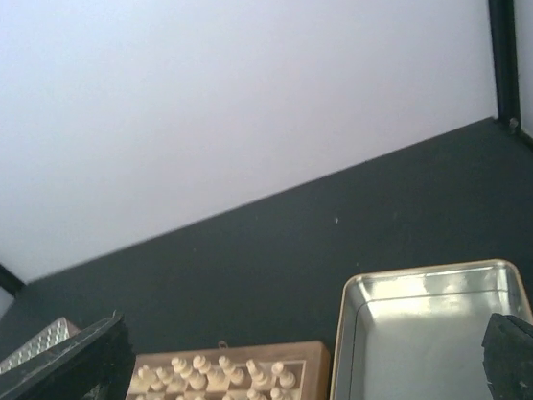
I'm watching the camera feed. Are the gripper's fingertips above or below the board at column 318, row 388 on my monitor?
Above
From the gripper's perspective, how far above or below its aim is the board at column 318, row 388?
10.7 inches down
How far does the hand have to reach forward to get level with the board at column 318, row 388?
Roughly 7.8 inches
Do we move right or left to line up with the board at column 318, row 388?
Right
